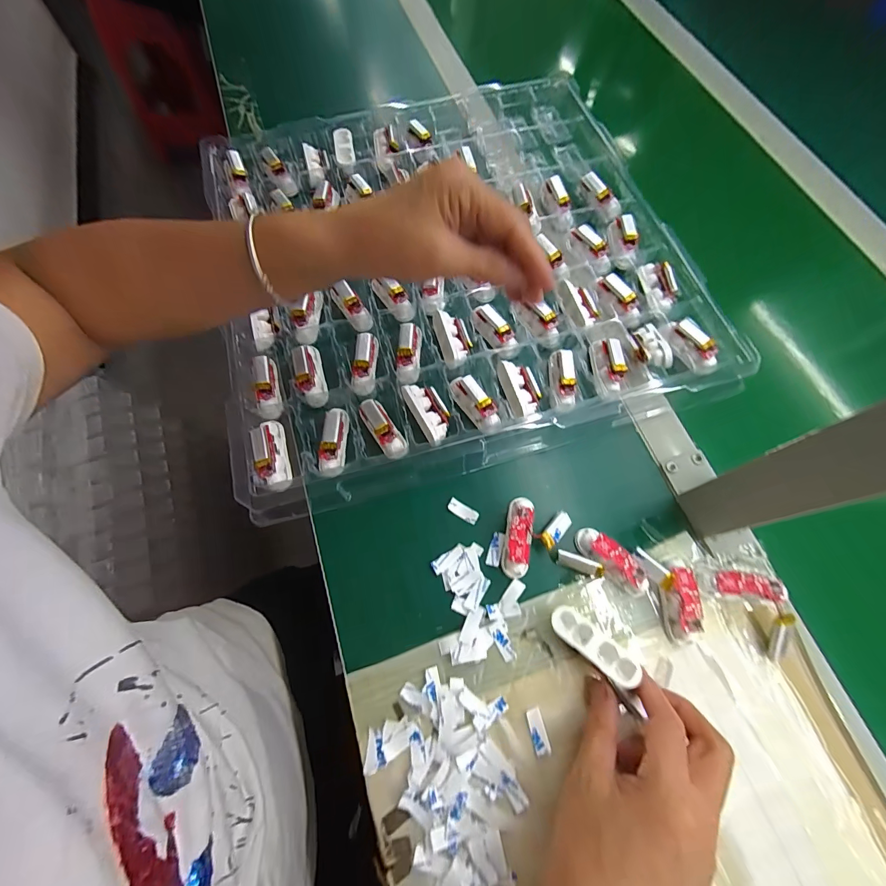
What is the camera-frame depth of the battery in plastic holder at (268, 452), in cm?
33.0
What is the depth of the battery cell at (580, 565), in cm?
30.3
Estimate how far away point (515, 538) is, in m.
0.30
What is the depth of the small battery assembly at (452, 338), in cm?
37.2
